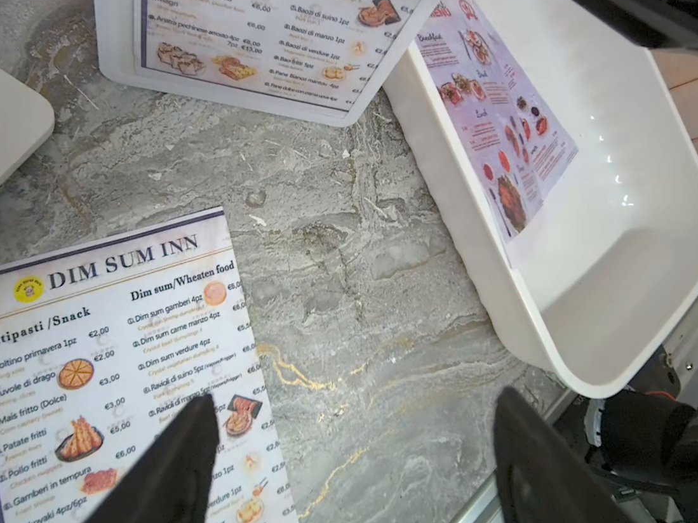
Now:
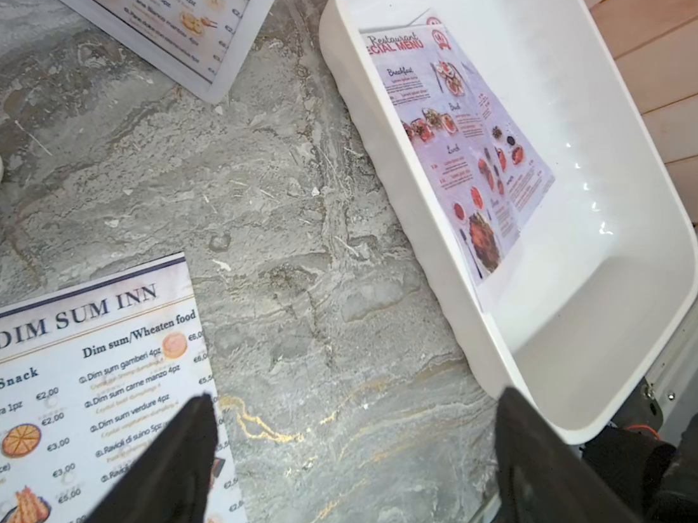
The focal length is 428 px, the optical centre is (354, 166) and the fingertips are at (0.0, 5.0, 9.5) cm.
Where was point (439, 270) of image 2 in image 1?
[467, 230]
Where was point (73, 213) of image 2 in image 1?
[119, 165]
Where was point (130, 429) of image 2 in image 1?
[174, 369]
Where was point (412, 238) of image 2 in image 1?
[439, 200]
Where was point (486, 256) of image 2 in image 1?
[514, 216]
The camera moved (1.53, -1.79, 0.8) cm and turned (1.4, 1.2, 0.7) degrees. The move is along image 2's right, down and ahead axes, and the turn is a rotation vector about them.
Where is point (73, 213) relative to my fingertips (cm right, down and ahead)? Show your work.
Match in image 1: (119, 165)
Lens distortion: small, but non-square pixels can throw off triangulation
Depth ~ 24.4 cm
Right of the camera ~ -16.0 cm
Down from the camera ~ 2.5 cm
Offset = (right, down, depth) - fingertips = (-16.0, 2.5, 24.4) - (0.0, 5.0, 9.5) = (-16.0, -2.5, 14.9) cm
Would the fingertips close on that exact spot? no
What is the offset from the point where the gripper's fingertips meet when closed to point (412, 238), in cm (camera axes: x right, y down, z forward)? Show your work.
Match in image 1: (439, 200)
Lens distortion: small, but non-square pixels can throw off triangulation
Depth ~ 31.6 cm
Right of the camera ~ 4.3 cm
Down from the camera ~ 5.0 cm
Offset = (right, down, depth) - fingertips = (4.3, 5.0, 31.6) - (0.0, 5.0, 9.5) = (4.3, 0.0, 22.1) cm
Would the fingertips close on that exact spot? no
